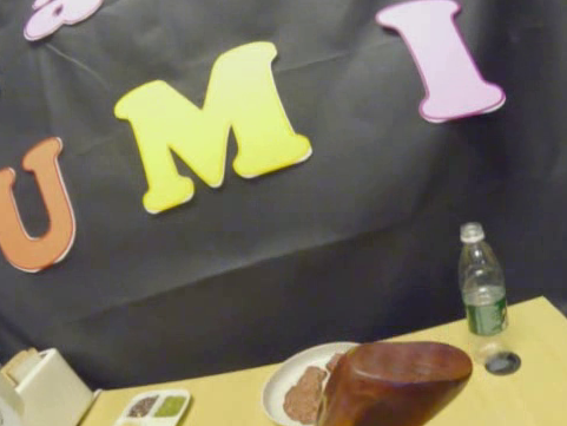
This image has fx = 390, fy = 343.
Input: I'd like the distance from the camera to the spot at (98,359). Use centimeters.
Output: Maybe 79.8 centimeters.
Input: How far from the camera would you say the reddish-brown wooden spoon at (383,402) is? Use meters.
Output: 0.064 meters or so.
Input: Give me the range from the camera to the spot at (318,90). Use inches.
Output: About 27.5 inches from the camera.
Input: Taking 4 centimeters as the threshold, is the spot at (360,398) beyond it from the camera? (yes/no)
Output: yes
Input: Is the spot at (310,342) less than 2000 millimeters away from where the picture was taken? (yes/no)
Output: yes
